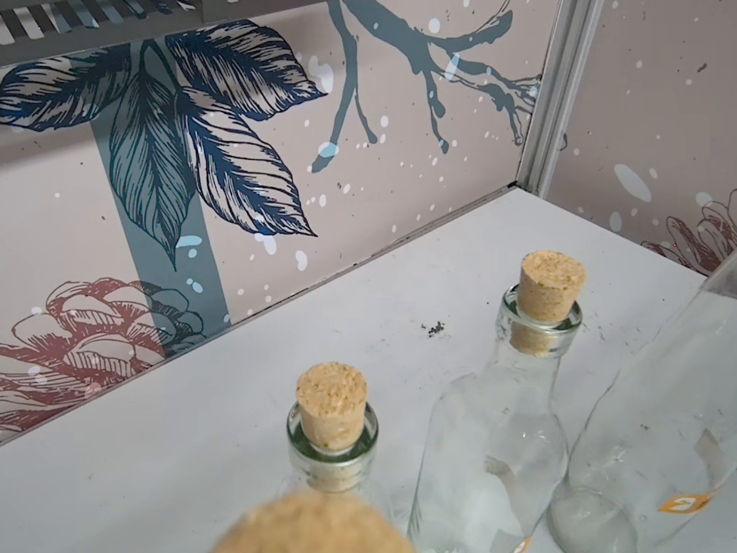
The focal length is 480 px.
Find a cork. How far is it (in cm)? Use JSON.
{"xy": [331, 388], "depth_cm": 14.6}
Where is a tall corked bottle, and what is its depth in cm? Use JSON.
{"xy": [493, 467], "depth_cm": 22.1}
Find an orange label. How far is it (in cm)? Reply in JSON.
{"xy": [687, 503], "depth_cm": 28.4}
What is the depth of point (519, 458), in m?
0.218
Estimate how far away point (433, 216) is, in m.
0.743
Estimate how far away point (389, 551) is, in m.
0.070
